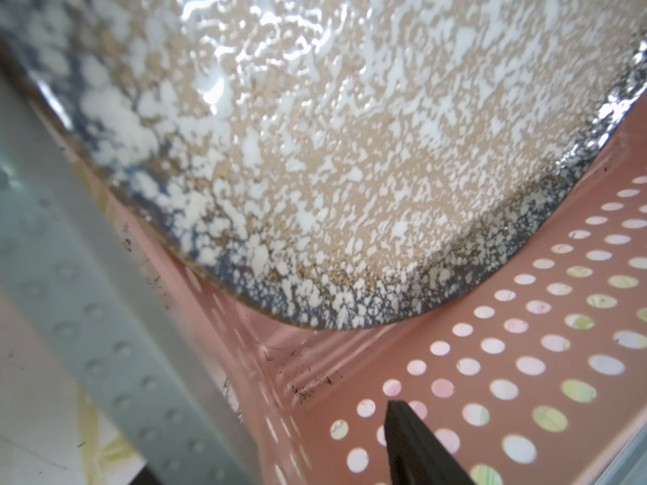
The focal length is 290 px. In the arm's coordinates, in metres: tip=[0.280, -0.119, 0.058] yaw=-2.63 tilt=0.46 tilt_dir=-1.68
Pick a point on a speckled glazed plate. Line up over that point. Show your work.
Speckled glazed plate: pixel (344, 149)
Spot straight below the gripper: (274, 358)
Offset right in the picture ≈ 0.016 m
Offset up in the picture ≈ 0.082 m
Picture right, in the arm's axes = (cos(yaw), sin(yaw)) = (cos(-2.63), sin(-2.63)) = (-0.872, -0.490)
Picture up, in the arm's axes = (-sin(yaw), cos(yaw)) = (0.490, -0.872)
Move = offset right × picture right + offset up × picture up = 0.016 × (-0.872, -0.490) + 0.082 × (0.490, -0.872) = (0.026, -0.079) m
New position = tip + move = (0.280, -0.119) + (0.026, -0.079) = (0.306, -0.198) m
Distance to move = √(0.026² + (-0.079)²) = 0.083 m
Lined up before moving (within 0.02 m)? 0.083 ≥ 0.02, so no
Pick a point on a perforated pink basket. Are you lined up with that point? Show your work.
Perforated pink basket: pixel (536, 371)
Spot straight below the gripper: (274, 358)
Offset right in the picture ≈ 0.095 m
Offset up in the picture ≈ 0.004 m
Picture right, in the arm's axes = (cos(yaw), sin(yaw)) = (cos(-2.63), sin(-2.63)) = (-0.872, -0.490)
Picture up, in the arm's axes = (-sin(yaw), cos(yaw)) = (0.490, -0.872)
Move = offset right × picture right + offset up × picture up = 0.095 × (-0.872, -0.490) + 0.004 × (0.490, -0.872) = (-0.081, -0.050) m
New position = tip + move = (0.280, -0.119) + (-0.081, -0.050) = (0.199, -0.169) m
Distance to move = √((-0.081)² + (-0.050)²) = 0.095 m
Lined up (within 0.02 m)? 0.095 ≥ 0.02, so no
